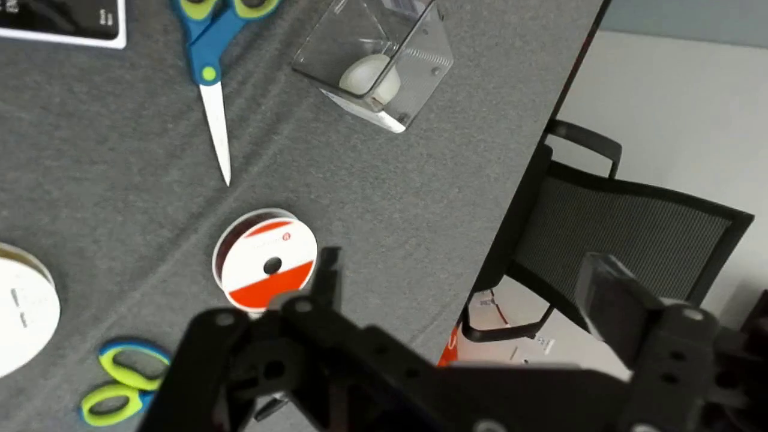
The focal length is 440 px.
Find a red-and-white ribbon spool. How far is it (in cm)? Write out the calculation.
Pixel: (265, 251)
Edge pixels: (218, 284), (310, 229)
Size in the image = sqrt((310 - 218)**2 + (284 - 229)**2) = 107 px
Physical size ~ 9.9 cm
Distance = focal length * physical size / size in the image = 440 * 9.9 / 107 = 40.7 cm
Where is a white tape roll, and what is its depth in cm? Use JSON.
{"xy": [30, 308], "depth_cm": 31.8}
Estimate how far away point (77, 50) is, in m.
0.288
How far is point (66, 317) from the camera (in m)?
0.350
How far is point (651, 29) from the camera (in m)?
1.821
